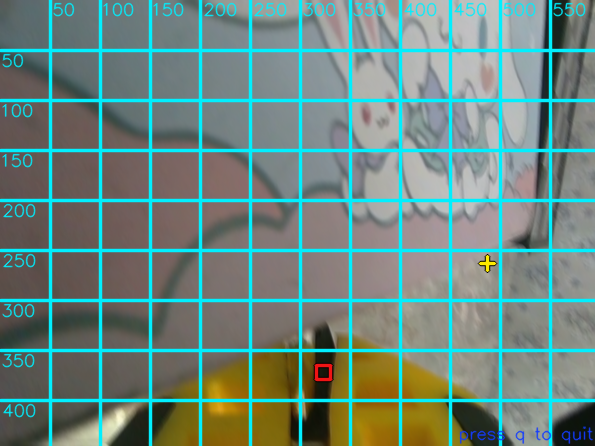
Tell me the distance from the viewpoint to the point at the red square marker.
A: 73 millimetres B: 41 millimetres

A

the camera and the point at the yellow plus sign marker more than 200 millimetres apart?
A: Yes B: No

A

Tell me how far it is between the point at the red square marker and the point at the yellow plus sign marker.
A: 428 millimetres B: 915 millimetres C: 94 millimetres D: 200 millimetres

A

